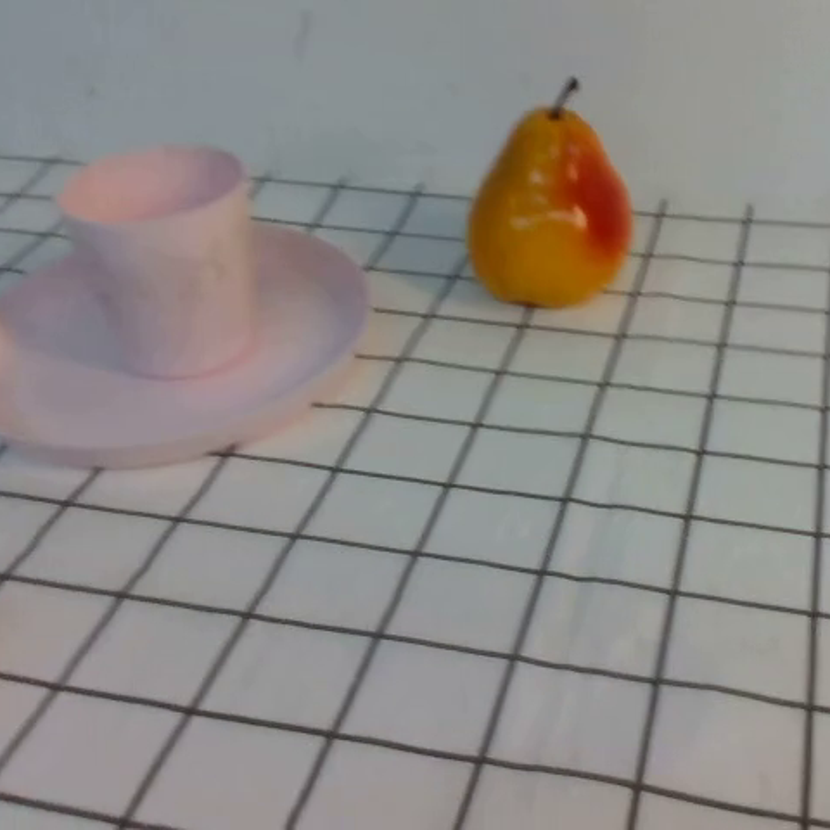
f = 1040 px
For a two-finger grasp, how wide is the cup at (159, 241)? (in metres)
0.065 m.
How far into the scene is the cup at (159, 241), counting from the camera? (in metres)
0.412 m.
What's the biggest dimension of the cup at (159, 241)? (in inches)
4.0 in.
